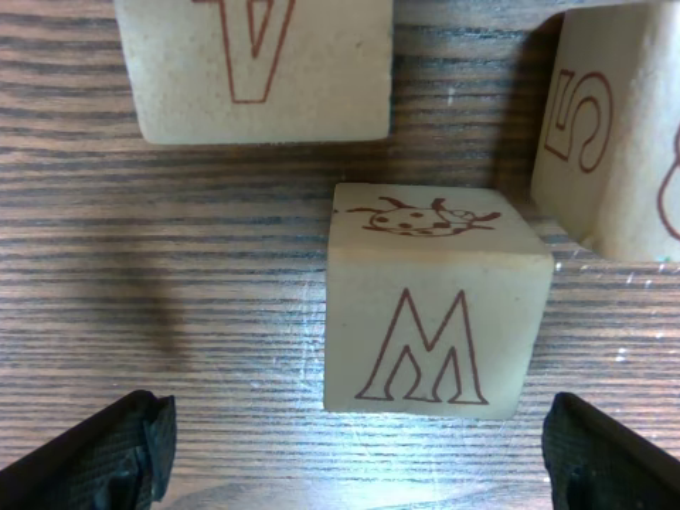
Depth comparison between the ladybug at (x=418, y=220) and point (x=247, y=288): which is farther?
point (x=247, y=288)
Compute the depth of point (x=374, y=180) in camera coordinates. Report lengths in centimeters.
8.8 centimeters
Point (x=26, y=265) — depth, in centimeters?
9.9 centimeters
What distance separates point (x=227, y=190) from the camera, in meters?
0.090 meters
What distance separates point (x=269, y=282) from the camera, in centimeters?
9.8 centimeters
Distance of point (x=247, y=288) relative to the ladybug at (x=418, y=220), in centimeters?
4.4 centimeters
